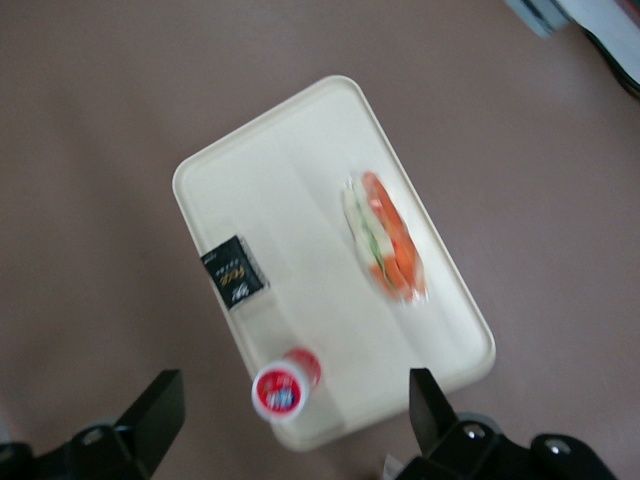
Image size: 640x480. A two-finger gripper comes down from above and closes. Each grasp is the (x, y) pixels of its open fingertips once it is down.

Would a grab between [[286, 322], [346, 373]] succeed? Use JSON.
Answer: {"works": false, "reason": "misses"}

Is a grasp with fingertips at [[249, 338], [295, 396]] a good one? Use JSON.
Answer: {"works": false, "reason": "finger_hits_object"}

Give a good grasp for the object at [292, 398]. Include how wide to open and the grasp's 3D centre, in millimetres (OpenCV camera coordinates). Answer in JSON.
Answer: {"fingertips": [[263, 355], [313, 411]], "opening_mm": 76, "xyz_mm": [-38, 149, 401]}

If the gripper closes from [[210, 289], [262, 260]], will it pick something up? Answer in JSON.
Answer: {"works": true}

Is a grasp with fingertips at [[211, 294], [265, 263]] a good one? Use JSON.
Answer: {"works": true}

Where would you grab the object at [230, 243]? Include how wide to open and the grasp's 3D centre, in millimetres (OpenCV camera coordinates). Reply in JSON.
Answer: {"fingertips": [[208, 291], [263, 257]], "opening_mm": 82, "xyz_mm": [-108, 41, 468]}

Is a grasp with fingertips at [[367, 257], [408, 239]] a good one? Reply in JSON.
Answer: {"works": false, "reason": "slips"}

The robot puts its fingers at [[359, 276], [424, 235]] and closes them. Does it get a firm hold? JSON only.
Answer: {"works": true}

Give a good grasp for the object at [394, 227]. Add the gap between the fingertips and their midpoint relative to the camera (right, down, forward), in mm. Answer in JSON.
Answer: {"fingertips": [[355, 268], [421, 228]], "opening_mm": 75, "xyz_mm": [63, 8, 381]}

